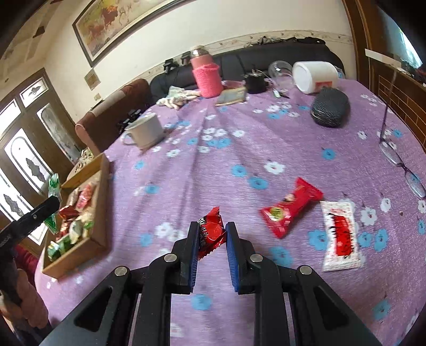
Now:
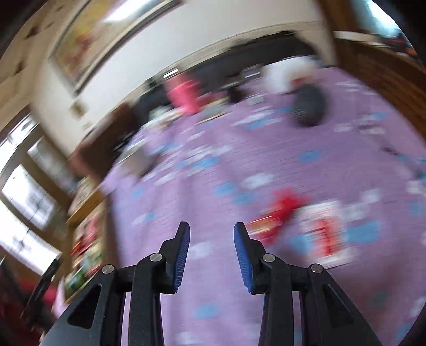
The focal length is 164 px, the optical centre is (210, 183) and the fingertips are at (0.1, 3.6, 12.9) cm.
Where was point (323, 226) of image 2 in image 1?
[336, 225]
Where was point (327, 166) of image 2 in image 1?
[343, 167]
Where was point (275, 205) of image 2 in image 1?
[288, 195]
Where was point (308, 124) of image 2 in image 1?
[328, 125]
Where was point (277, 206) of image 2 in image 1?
[290, 196]
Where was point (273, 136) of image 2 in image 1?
[291, 129]
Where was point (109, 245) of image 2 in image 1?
[102, 214]
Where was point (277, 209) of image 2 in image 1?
[290, 199]
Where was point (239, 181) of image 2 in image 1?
[251, 166]
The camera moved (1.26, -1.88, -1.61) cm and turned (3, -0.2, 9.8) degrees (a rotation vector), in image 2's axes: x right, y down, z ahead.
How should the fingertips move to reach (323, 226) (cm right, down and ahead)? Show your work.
Same point in image 1: (336, 225)
Lens distortion: too large to triangulate
Depth by eye: about 13.4 cm
Right of the camera: about 11.5 cm
Down from the camera: about 4.4 cm
From the fingertips = (right, down, depth) - fingertips = (11.5, 4.4, 13.4) - (0.1, 3.6, 12.9) = (11.4, 0.8, 0.5) cm
If I closed now, would that point be between the fingertips? no
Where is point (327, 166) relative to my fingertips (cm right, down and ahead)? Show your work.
Same point in image 1: (343, 167)
Lens distortion: too large to triangulate
Depth by eye: about 17.7 cm
Right of the camera: about 15.6 cm
Down from the camera: about -2.3 cm
From the fingertips = (right, down, depth) - fingertips = (15.6, -2.3, 17.7) - (0.1, 3.6, 12.9) = (15.5, -5.9, 4.8) cm
If I closed now, would that point be between the fingertips? no
